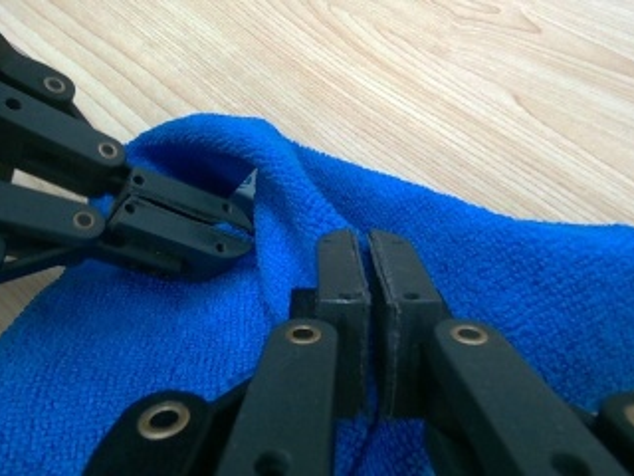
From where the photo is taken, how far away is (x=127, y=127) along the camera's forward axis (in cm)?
20.3

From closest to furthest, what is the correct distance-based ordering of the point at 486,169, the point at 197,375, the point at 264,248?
1. the point at 197,375
2. the point at 264,248
3. the point at 486,169

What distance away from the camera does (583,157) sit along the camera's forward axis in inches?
6.79

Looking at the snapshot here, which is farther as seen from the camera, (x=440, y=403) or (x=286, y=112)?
(x=286, y=112)

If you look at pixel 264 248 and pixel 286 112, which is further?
pixel 286 112

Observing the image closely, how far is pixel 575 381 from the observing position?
0.088m

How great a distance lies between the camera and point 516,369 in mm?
60

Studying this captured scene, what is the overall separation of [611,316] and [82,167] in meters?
0.135

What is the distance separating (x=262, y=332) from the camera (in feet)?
0.357

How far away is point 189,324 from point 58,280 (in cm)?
4.4

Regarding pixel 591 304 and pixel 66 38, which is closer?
pixel 591 304

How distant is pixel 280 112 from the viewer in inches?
7.88

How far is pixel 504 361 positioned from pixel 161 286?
96mm

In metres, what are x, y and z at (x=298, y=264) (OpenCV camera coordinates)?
(-0.005, 0.007, 0.111)

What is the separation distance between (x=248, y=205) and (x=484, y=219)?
3.14 inches

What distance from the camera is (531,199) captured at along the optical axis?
164 mm

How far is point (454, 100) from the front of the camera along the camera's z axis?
19.5 centimetres

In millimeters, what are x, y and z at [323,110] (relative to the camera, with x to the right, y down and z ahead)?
(3, -59, 198)

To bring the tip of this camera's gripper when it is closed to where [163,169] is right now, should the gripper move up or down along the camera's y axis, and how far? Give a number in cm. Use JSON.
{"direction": "up", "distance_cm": 3.1}

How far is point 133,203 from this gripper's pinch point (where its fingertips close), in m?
0.061

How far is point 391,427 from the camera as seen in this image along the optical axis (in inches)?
3.40

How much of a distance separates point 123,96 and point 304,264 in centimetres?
16.2

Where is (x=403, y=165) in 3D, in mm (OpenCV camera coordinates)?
(36, -30, 178)

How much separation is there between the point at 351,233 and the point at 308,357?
43 mm

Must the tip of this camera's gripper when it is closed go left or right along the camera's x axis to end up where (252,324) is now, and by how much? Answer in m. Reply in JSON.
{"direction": "left", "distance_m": 0.027}

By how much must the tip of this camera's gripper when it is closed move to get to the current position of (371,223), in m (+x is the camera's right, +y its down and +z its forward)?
(0.005, -0.011, 0.011)

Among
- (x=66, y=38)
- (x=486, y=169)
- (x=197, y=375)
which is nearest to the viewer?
(x=197, y=375)
